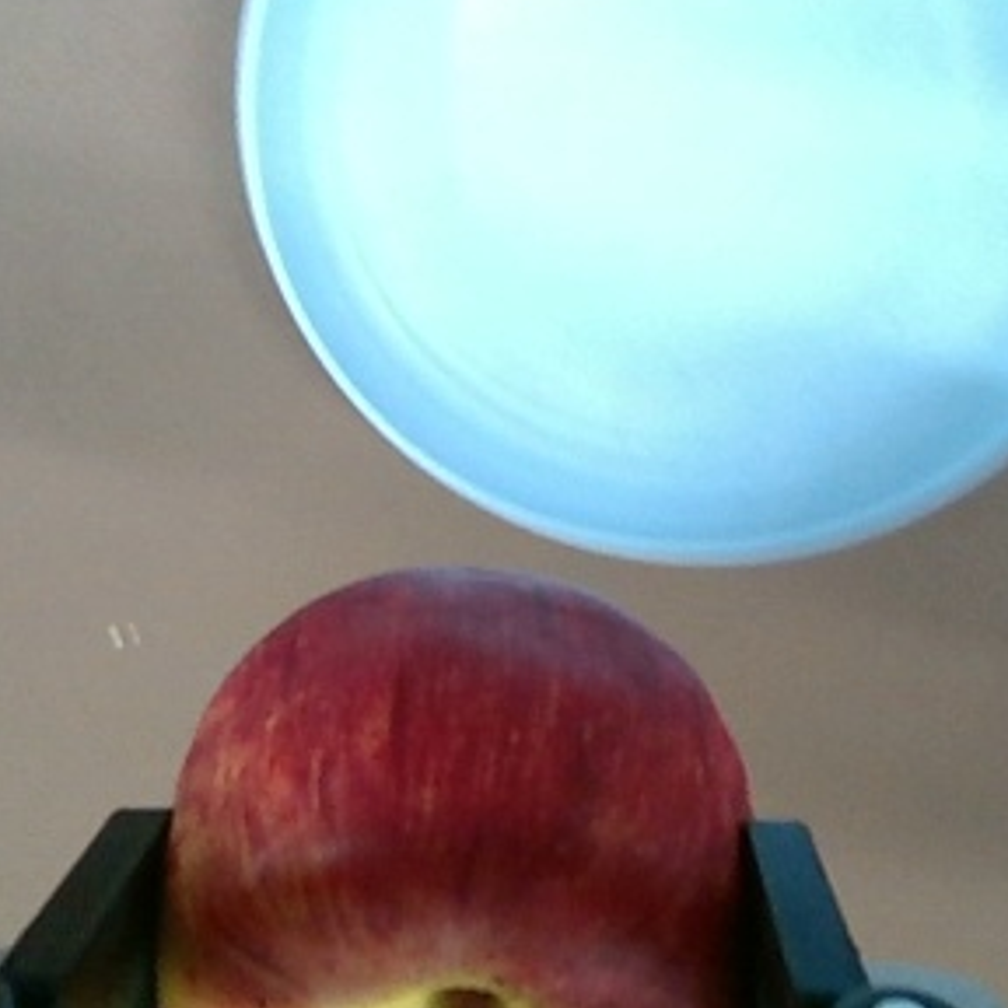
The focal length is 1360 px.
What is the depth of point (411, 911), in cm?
12.8
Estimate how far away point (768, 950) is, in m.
0.135
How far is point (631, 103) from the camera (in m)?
0.304
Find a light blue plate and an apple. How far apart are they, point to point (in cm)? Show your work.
Light blue plate: at (715, 75), depth ≈ 30.0 cm
Apple: at (449, 978), depth ≈ 13.0 cm
Difference in the image plane ≈ 13.8 cm
Depth difference = 30.0 - 13.0 = 17.0 cm
Total distance = √(difference in the image plane² + depth difference²) = √(13.8² + 17.0²) = 21.9 cm
